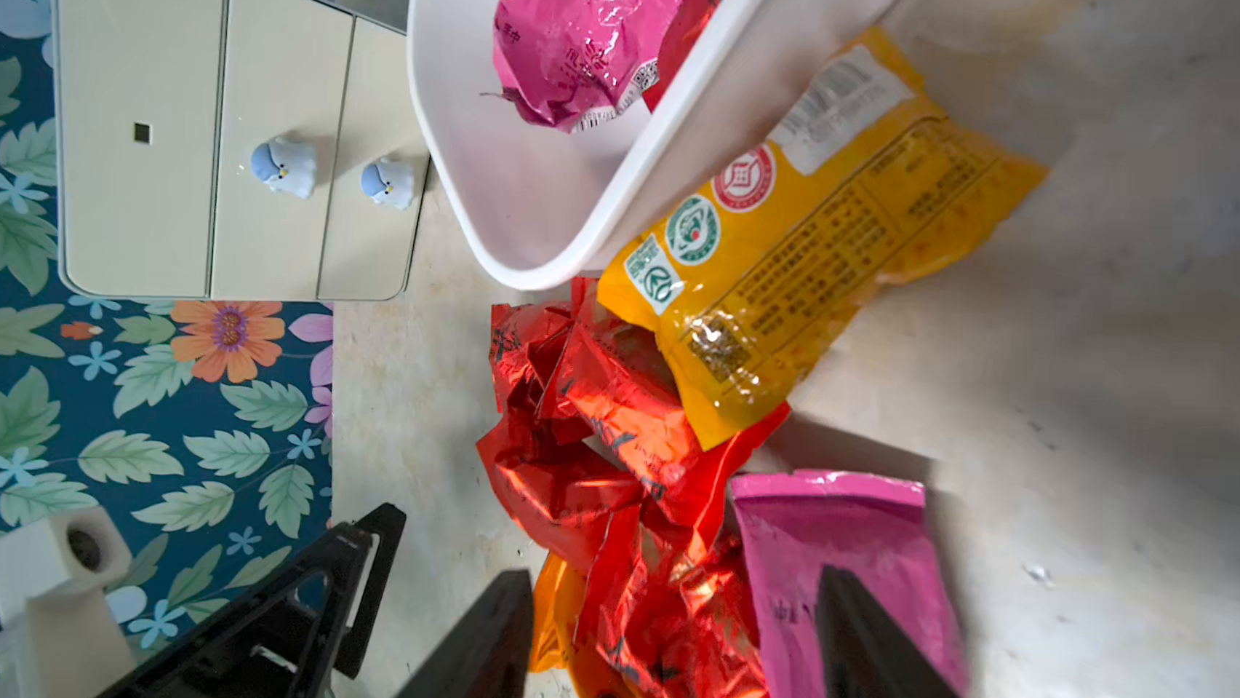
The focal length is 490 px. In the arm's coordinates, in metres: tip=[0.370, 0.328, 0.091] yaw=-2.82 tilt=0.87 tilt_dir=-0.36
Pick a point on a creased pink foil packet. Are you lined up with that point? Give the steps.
Creased pink foil packet: at (819, 519)
Going straight down, the gripper lands at: (787, 526)
Offset right in the picture ≈ 0.006 m
Offset up in the picture ≈ 0.001 m
Picture right, in the arm's axes = (cos(yaw), sin(yaw)) = (cos(-2.82), sin(-2.82)) = (-0.949, -0.316)
Picture up, in the arm's axes = (-sin(yaw), cos(yaw)) = (0.316, -0.949)
Move = offset right × picture right + offset up × picture up = 0.006 × (-0.949, -0.316) + 0.001 × (0.316, -0.949) = (-0.005, -0.003) m
New position = tip + move = (0.370, 0.328) + (-0.005, -0.003) = (0.365, 0.325) m
Length of the move = √((-0.005)² + (-0.003)²) = 0.006 m
Lined up (within 0.02 m)? 0.006 < 0.02, so yes
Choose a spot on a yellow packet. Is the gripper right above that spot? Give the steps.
Yellow packet: at (872, 191)
Going straight down, the gripper lands at: (787, 526)
Offset right in the picture ≈ 0.030 m
Offset up in the picture ≈ 0.077 m
Picture right, in the arm's axes = (cos(yaw), sin(yaw)) = (cos(-2.82), sin(-2.82)) = (-0.949, -0.316)
Picture up, in the arm's axes = (-sin(yaw), cos(yaw)) = (0.316, -0.949)
Move = offset right × picture right + offset up × picture up = 0.030 × (-0.949, -0.316) + 0.077 × (0.316, -0.949) = (-0.004, -0.083) m
New position = tip + move = (0.370, 0.328) + (-0.004, -0.083) = (0.366, 0.245) m
Length of the move = √((-0.004)² + (-0.083)²) = 0.083 m
Lined up (within 0.02 m)? 0.083 ≥ 0.02, so no
